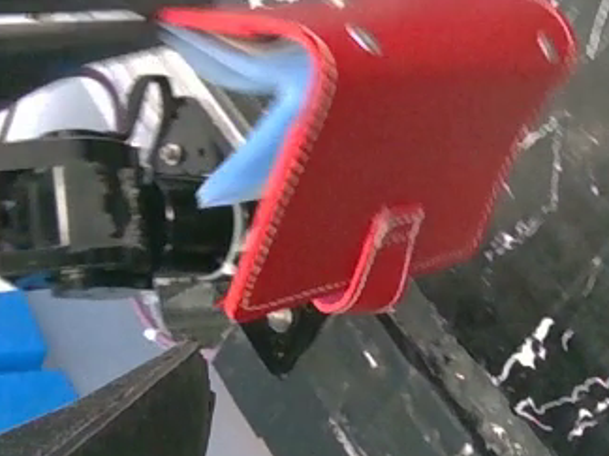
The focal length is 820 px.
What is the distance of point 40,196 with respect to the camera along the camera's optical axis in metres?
0.42

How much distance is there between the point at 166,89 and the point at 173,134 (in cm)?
3.0

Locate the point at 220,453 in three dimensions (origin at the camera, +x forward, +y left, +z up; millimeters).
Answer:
(536, 52, -146)

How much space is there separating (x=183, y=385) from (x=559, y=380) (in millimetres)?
258

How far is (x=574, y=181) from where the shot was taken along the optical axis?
1.138 ft

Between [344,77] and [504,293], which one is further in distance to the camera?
[504,293]

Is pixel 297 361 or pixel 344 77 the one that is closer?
pixel 344 77

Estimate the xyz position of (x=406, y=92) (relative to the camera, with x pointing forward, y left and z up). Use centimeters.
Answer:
(18.8, -2.4, 3.1)

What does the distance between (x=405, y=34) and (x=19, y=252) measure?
10.95 inches

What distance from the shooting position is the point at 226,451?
0.53m

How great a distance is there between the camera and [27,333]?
71.1 centimetres

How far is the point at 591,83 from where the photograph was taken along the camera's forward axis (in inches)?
13.45

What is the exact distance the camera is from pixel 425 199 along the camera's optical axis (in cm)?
21.9

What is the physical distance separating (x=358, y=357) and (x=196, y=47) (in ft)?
0.89

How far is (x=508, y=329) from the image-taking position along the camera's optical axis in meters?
0.37

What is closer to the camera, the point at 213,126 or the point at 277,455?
the point at 277,455

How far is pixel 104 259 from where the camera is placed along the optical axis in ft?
1.37

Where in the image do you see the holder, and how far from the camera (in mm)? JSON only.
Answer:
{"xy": [408, 151], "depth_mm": 202}
